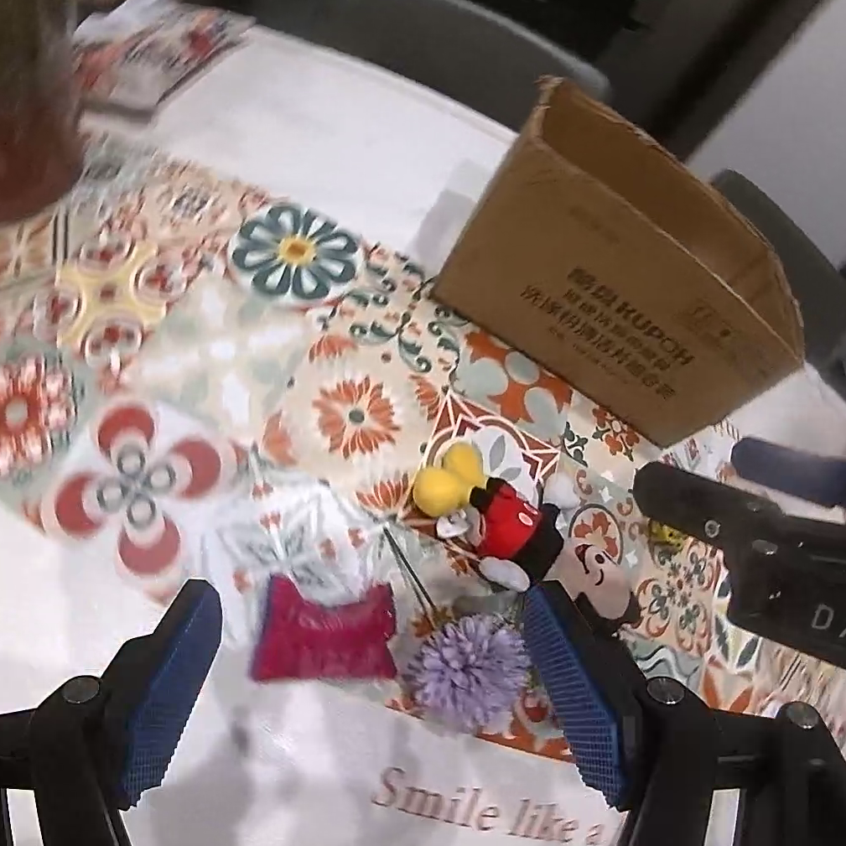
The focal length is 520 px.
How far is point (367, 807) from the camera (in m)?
0.235
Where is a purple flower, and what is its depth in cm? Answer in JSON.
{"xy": [469, 674], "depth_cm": 23.2}
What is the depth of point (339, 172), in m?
0.395
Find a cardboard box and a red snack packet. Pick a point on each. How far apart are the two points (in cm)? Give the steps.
Cardboard box: at (599, 257), depth ≈ 26.8 cm
Red snack packet: at (305, 640), depth ≈ 23.5 cm
Difference in the image plane ≈ 26.4 cm
Depth difference = 26.8 - 23.5 = 3.3 cm
Total distance = √(difference in the image plane² + depth difference²) = √(26.4² + 3.3²) = 26.6 cm
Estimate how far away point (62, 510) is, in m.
0.247
